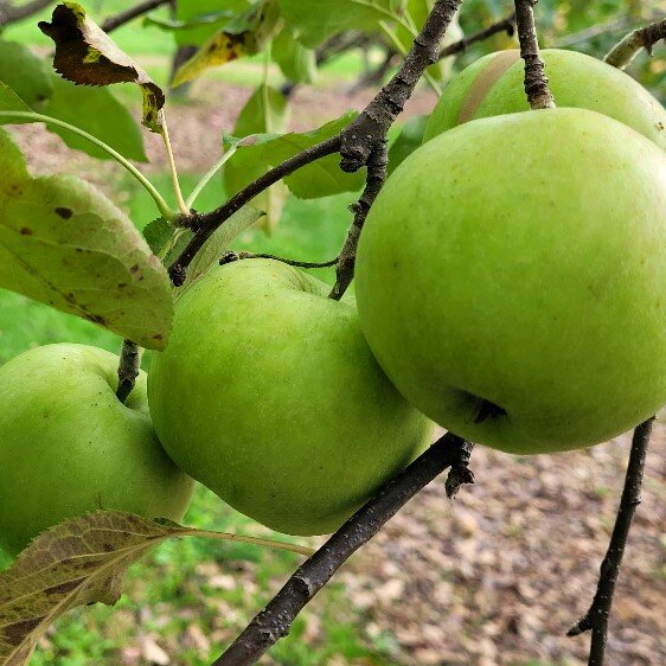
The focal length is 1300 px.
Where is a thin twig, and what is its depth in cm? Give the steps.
Location: (340, 551)
Endpoints: (217, 665), (459, 437)
Size in the image = √((459 − 217)² + (665 − 437)²) = 332 px
Actual size ≈ 8.1 cm
Distance = focal length × actual size ÷ size in the image = 1300 × 8.1 ÷ 332 = 31.7 cm
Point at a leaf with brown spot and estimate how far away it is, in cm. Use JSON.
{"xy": [53, 586], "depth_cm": 33.7}
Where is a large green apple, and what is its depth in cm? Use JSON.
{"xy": [537, 279], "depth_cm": 28.2}
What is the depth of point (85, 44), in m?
0.355
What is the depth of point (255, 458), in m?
0.342
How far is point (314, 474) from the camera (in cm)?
34.5
